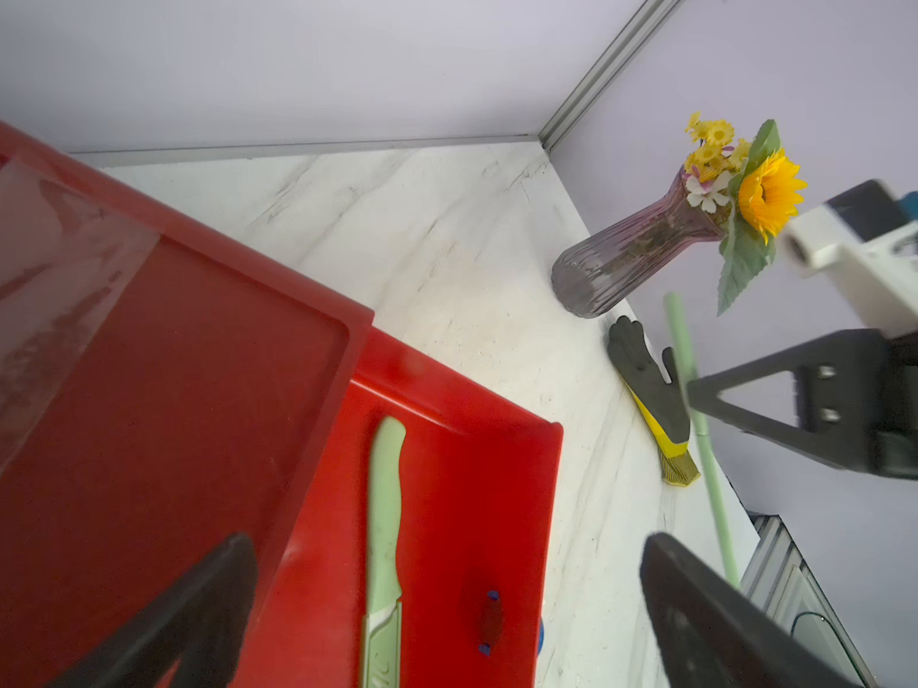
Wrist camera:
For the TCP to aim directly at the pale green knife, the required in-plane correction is 3.7 cm to the left and 11.0 cm down.
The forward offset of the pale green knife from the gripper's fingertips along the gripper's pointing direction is 6.4 cm.
